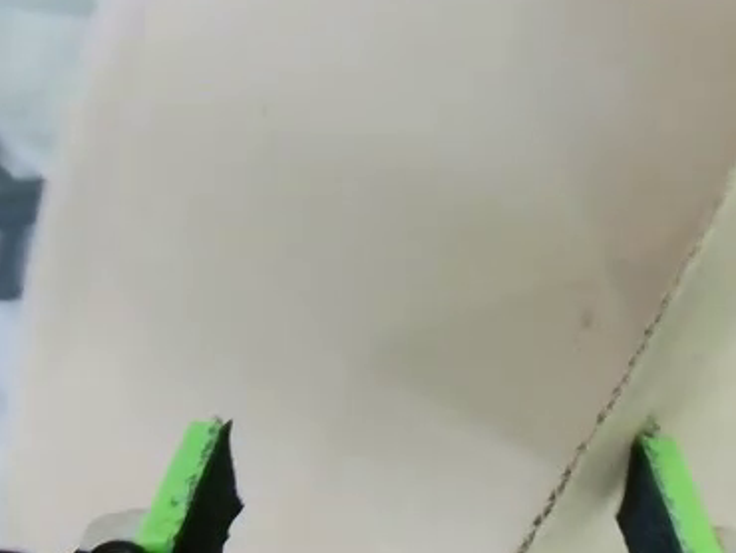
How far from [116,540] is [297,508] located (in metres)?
0.310

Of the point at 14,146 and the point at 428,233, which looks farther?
the point at 14,146

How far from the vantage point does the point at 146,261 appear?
404mm

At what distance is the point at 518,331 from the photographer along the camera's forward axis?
0.339 metres

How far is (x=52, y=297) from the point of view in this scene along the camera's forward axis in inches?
17.17

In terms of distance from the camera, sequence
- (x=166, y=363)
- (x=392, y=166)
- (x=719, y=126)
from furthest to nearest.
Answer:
1. (x=166, y=363)
2. (x=392, y=166)
3. (x=719, y=126)

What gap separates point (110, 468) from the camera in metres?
0.450

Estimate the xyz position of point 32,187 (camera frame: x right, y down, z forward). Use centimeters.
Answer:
(-74.0, -19.4, 146.8)

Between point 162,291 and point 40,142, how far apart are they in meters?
1.288

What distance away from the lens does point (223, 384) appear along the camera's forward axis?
1.322 feet

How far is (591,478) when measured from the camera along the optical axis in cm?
14.0

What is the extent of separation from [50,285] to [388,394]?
0.231 m

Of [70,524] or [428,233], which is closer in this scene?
[428,233]

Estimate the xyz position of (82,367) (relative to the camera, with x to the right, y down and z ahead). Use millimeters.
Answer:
(-184, 59, 439)

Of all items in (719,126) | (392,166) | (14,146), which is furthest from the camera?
(14,146)

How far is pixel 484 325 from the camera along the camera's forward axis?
1.128ft

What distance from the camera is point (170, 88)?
1.235 ft

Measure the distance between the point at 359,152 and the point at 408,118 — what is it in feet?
0.099

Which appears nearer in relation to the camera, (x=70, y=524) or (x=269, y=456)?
(x=269, y=456)

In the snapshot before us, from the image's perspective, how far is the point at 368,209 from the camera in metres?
0.352

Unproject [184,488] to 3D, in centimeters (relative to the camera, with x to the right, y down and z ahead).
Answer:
(-3.3, 3.8, 12.3)

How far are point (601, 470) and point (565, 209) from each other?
0.197 meters

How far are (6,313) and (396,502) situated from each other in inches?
58.42
